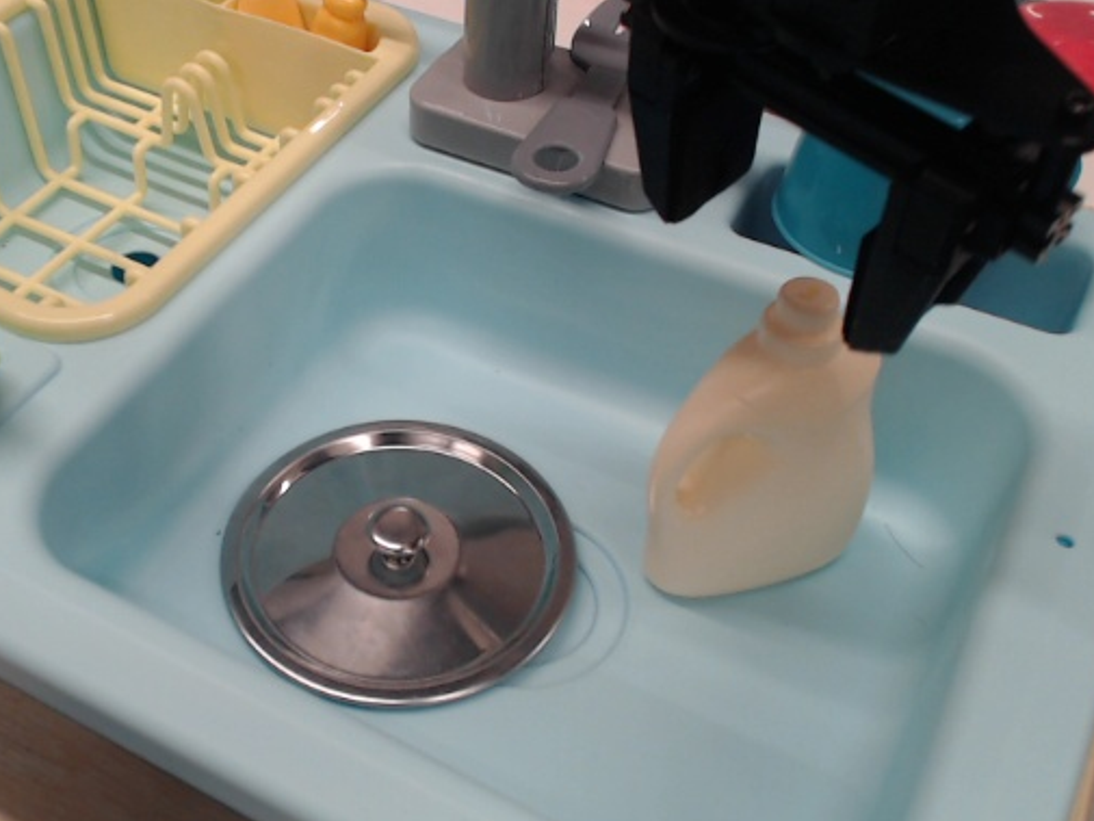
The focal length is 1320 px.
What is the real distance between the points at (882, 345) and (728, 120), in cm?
6.1
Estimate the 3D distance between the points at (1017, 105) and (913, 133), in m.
0.026
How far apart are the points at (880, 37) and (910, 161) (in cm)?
2.7
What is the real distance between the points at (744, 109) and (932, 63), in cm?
6.6
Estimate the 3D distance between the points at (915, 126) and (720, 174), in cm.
6.1
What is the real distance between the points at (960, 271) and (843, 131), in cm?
4.1
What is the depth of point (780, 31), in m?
0.237
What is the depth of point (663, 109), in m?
0.273
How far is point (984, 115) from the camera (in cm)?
21.9
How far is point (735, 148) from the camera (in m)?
0.297
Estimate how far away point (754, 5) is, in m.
0.242
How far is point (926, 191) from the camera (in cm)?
22.9
